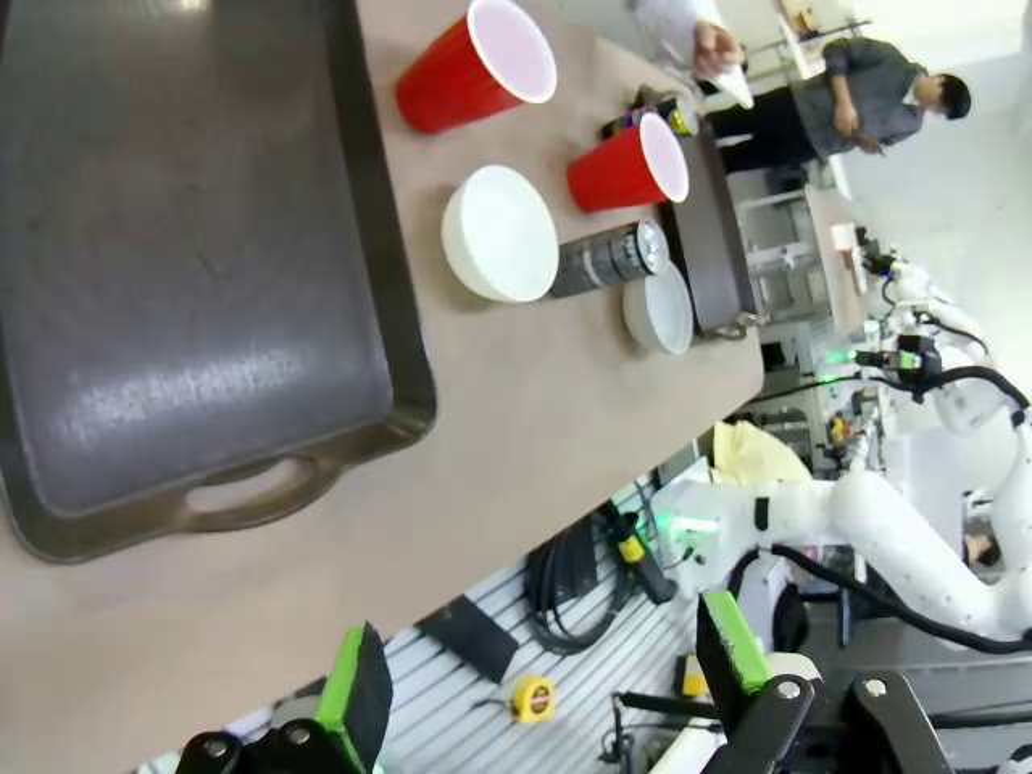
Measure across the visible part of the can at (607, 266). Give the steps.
Physical span ≈ 4.6 cm
Edge pixels: (598, 234), (613, 284)
Span in the image = sqrt((613 - 598)^2 + (284 - 234)^2) = 52 px
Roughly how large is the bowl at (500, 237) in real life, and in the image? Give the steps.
Physical span ≈ 10.9 cm
Edge pixels: (484, 166), (514, 302)
Span in the image = sqrt((514 - 484)^2 + (302 - 166)^2) = 139 px
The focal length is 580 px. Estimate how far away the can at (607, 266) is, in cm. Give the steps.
Depth = focal length * physical span / span in the image = 580 * 4.6 / 52 = 51.3 cm
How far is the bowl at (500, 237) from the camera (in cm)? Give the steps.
Depth = focal length * physical span / span in the image = 580 * 10.9 / 139 = 45.5 cm
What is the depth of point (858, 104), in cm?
173.1
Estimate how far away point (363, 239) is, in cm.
39.8
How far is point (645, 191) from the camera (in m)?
0.541
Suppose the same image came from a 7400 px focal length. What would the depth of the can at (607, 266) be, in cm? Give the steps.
Depth = focal length * physical span / span in the image = 7400 * 4.6 / 52 = 654.6 cm
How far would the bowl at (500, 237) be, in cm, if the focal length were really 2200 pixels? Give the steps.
Depth = focal length * physical span / span in the image = 2200 * 10.9 / 139 = 172.5 cm
